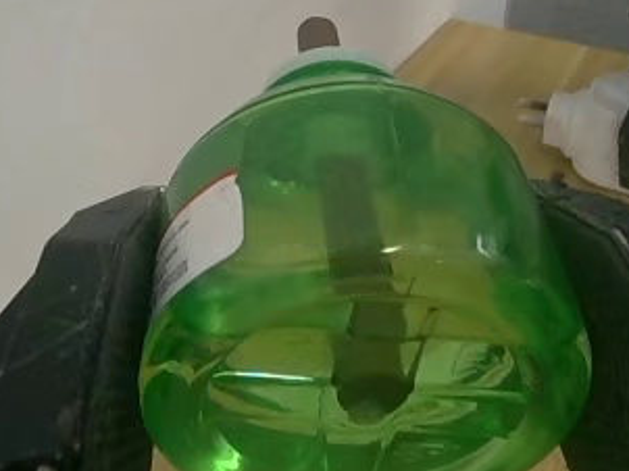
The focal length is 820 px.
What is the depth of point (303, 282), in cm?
7.1
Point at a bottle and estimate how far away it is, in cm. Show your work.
Location: (367, 342)
Edges: (159, 258), (579, 321)
Size in the image = sqrt((579 - 159)**2 + (321 - 258)**2) = 425 px
Real size ~ 3.9 cm
Depth = focal length * real size / size in the image = 820 * 3.9 / 425 = 7.5 cm
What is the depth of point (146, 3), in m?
0.309
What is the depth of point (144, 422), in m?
0.078
